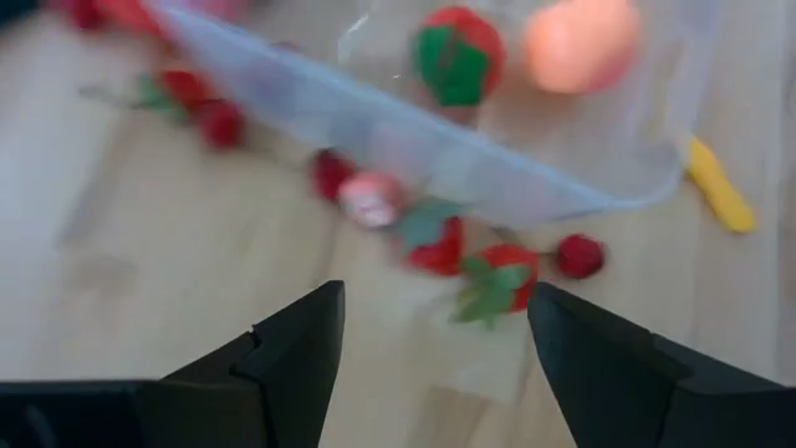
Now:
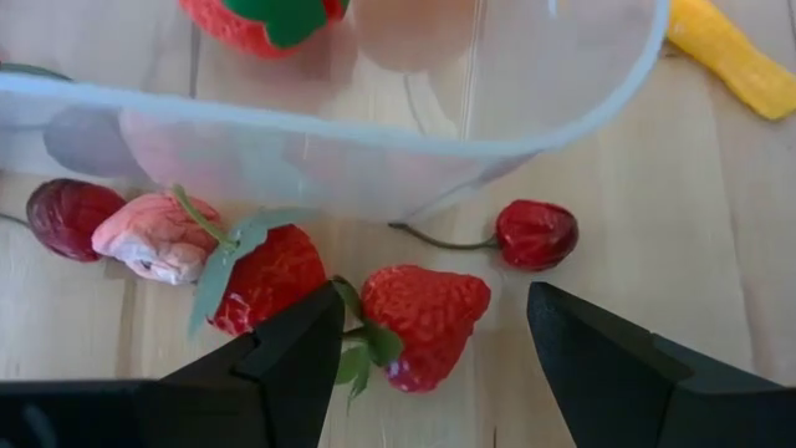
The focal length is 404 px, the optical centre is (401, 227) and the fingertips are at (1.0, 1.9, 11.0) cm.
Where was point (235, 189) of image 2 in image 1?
[421, 179]
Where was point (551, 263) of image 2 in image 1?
[586, 275]
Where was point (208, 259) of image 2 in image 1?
[406, 216]
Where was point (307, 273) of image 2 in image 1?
[459, 243]
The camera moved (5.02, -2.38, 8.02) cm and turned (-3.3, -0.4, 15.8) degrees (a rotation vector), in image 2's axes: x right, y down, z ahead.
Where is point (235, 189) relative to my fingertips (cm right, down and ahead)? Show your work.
Same point in image 1: (421, 179)
Lens distortion: small
Corrected for the turn = (421, 179) rotated by (3.3, 0.4, -15.8) degrees = (407, 151)
Shift in x = 407 − 235 = 172 px
Pixels from centre = 407 − 401 = 6 px
Depth = (focal length × move right − pixels from centre × move ahead) ÷ shift = (404 × 5.02 − 6 × 8.02) ÷ 172 = (2028.08 − 48.12) ÷ 172 = 1979.96 ÷ 172 = 11.5 cm
Right of the camera = (x − centre x) × depth ÷ focal length = (235 − 401) × 11.5 ÷ 404 = -4.7 cm
Down from the camera = (y − centre y) × depth ÷ focal length = (189 − 227) × 11.5 ÷ 404 = -1.1 cm
From the fingertips = (right, down, depth) − fingertips = (-4.7, -1.1, 11.5) − (1.0, 1.9, 11.0) = (-5.7, -3.0, 0.5) cm
If I closed now, would that point be between the fingertips? no
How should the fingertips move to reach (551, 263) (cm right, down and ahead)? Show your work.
Same point in image 1: (586, 275)
Lens distortion: small
Corrected for the turn = (586, 275) rotated by (3.3, 0.4, -15.8) degrees = (592, 199)
Shift in y = 199 − 263 = -64 px
Pixels from centre = 199 − 227 = -28 px
Depth = (focal length × move down − pixels from centre × move ahead) ÷ shift = (404 × (-2.38) − (-28) × 8.02) ÷ (-64) = (-961.52 − (-224.56)) ÷ (-64) = -736.96 ÷ (-64) = 11.5 cm
Right of the camera = (x − centre x) × depth ÷ focal length = (551 − 401) × 11.5 ÷ 404 = 4.3 cm
Down from the camera = (y − centre y) × depth ÷ focal length = (263 − 227) × 11.5 ÷ 404 = 1.0 cm
From the fingertips = (right, down, depth) − fingertips = (4.3, 1.0, 11.5) − (1.0, 1.9, 11.0) = (3.3, -0.9, 0.5) cm
If I closed now, would that point be between the fingertips? maybe
